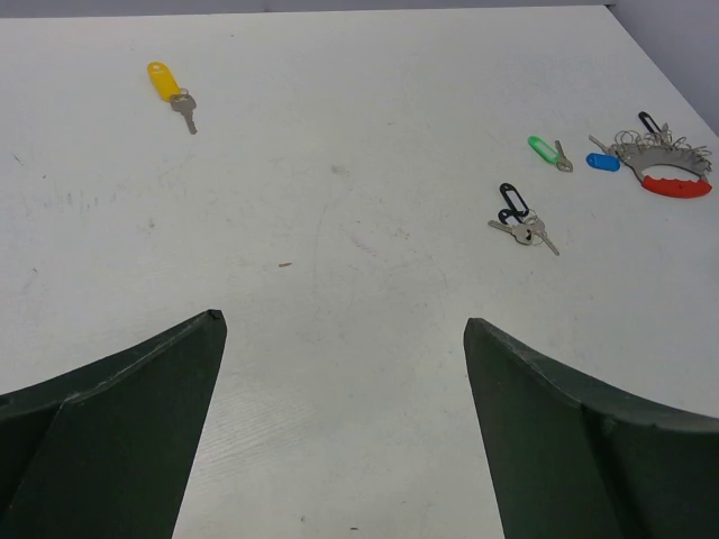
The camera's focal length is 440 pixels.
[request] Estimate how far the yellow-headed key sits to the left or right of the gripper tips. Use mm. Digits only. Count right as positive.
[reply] -210
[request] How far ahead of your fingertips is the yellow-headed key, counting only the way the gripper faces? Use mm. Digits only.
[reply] 372
